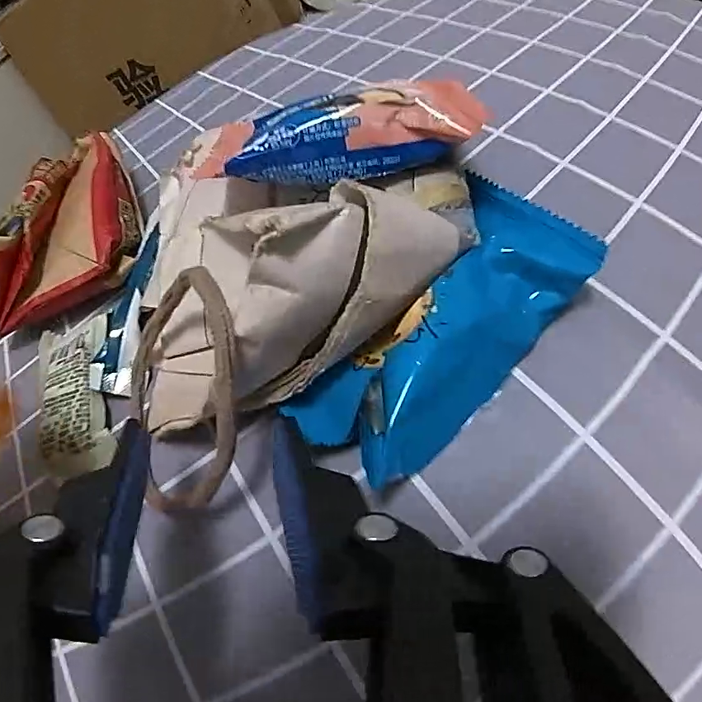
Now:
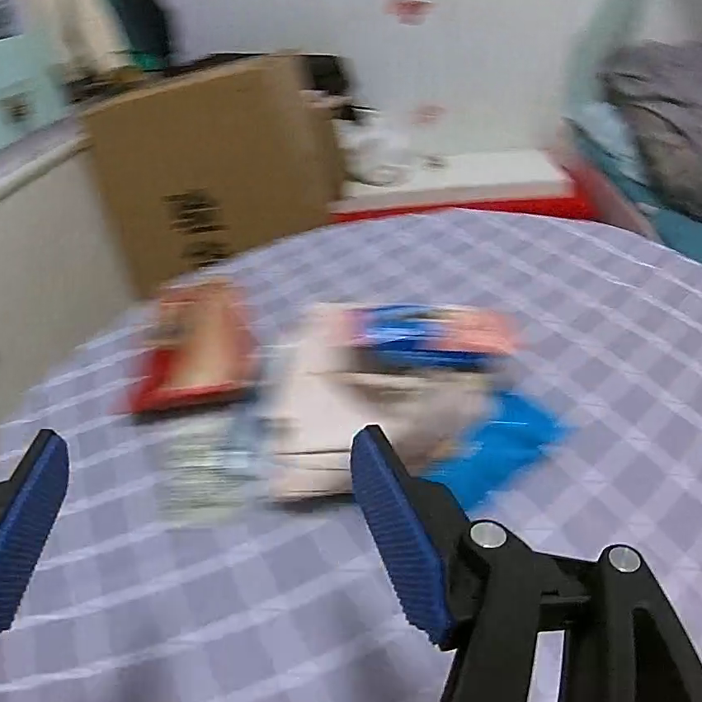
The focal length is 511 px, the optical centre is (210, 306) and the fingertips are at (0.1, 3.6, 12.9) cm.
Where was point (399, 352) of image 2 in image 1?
[304, 166]
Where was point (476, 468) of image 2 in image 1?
[480, 338]
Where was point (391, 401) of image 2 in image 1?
[297, 246]
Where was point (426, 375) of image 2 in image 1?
[350, 192]
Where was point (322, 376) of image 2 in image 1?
[203, 228]
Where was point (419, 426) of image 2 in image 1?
[342, 283]
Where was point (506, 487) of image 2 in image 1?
[540, 359]
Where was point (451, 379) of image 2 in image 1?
[392, 190]
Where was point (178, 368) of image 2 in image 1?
[50, 260]
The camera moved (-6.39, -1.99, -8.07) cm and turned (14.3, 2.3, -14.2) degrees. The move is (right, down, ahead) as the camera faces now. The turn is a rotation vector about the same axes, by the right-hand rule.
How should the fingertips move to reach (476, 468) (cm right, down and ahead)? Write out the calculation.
Same point in image 1: (480, 338)
Lens distortion: too large to triangulate
Depth ≈ 18.3 cm
Right of the camera ≈ 11.0 cm
Down from the camera ≈ 6.7 cm
Offset = (right, down, depth) - fingertips = (11.0, 6.7, 18.3) - (0.1, 3.6, 12.9) = (10.9, 3.1, 5.4) cm
Would the fingertips close on that exact spot? no
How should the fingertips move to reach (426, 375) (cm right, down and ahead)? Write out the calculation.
Same point in image 1: (350, 192)
Lens distortion: too large to triangulate
Depth ≈ 21.0 cm
Right of the camera ≈ 9.6 cm
Down from the camera ≈ 3.1 cm
Offset = (right, down, depth) - fingertips = (9.6, 3.1, 21.0) - (0.1, 3.6, 12.9) = (9.5, -0.5, 8.1) cm
Would the fingertips close on that exact spot? no
